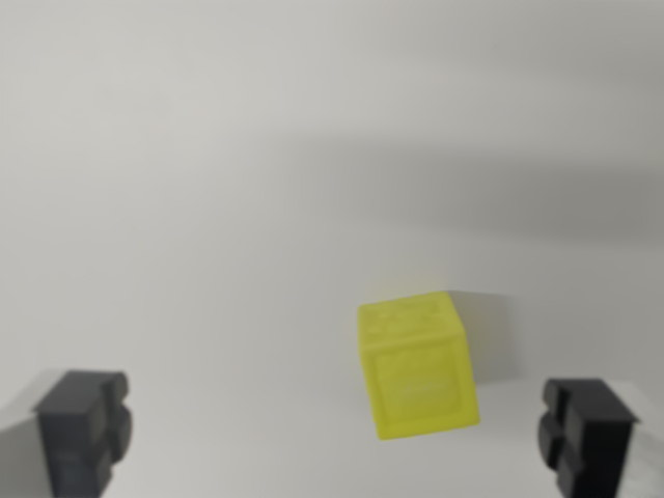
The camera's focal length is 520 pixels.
The camera sees point (130, 358) at a depth of thirty-two centimetres.
The camera sees point (58, 165) at a depth of twenty-nine centimetres.
The camera sees the translucent yellow cube near (418, 363) at a depth of twenty-six centimetres.
The camera sees point (1, 251) at a depth of thirty-one centimetres.
The camera sees point (566, 153) at a depth of twenty-eight centimetres.
The camera sees point (5, 232) at a depth of thirty centimetres.
The depth of point (64, 64) is twenty-eight centimetres.
